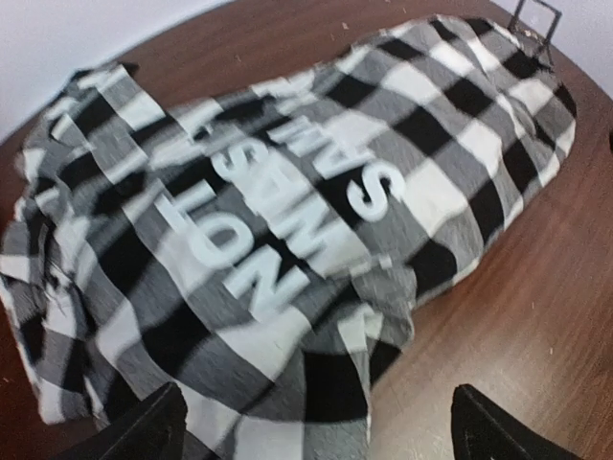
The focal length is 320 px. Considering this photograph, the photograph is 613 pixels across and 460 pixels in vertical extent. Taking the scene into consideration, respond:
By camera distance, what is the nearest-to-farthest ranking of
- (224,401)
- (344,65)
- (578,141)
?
1. (224,401)
2. (344,65)
3. (578,141)

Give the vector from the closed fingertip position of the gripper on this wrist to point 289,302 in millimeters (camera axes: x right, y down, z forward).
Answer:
(-14, -22, 66)

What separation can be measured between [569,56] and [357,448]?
61.4 cm

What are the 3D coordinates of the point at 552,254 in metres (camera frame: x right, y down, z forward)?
(0.207, 0.013, 0.229)

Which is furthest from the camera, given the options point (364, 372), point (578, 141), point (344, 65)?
point (578, 141)

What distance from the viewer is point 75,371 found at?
0.553ft

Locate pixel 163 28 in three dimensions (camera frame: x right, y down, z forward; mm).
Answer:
(-202, -282, 334)

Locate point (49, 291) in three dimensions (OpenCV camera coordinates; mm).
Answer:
(-207, 41, 191)

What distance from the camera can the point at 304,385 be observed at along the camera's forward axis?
144mm

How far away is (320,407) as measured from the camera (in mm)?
146

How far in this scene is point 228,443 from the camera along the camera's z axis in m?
0.144

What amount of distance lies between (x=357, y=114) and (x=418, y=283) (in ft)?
0.431

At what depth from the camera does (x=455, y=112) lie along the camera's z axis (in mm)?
230

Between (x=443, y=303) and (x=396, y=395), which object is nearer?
(x=396, y=395)

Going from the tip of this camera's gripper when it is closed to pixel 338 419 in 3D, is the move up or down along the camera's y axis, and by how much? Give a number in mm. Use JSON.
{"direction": "down", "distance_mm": 38}

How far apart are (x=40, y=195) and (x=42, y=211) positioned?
0.020 metres

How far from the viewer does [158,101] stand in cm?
27.8

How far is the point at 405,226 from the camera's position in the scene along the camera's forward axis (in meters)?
0.193

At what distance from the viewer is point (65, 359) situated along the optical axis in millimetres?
171

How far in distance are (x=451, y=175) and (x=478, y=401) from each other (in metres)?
0.157

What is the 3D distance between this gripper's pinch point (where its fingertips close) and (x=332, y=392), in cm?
6.5

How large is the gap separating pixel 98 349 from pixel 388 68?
305mm

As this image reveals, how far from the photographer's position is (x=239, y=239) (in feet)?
0.608

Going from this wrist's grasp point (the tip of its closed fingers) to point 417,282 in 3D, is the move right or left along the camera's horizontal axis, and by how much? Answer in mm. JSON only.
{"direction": "right", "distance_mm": 58}

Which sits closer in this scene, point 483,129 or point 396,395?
point 396,395

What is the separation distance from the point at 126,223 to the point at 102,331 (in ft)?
0.243

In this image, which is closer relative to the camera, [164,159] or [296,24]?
[164,159]
